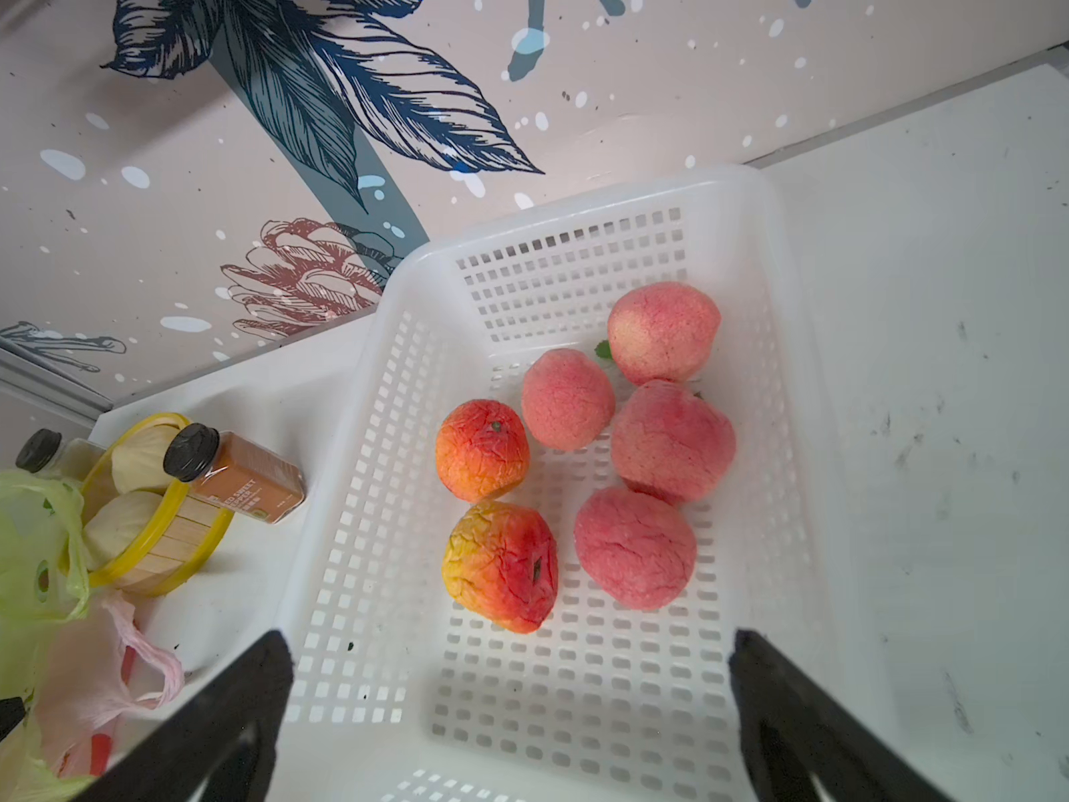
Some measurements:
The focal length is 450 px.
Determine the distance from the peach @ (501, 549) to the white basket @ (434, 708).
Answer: They're about 12 centimeters apart.
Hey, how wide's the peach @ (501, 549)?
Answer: My estimate is 7 centimeters.
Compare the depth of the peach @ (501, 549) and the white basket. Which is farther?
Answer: The white basket is further away.
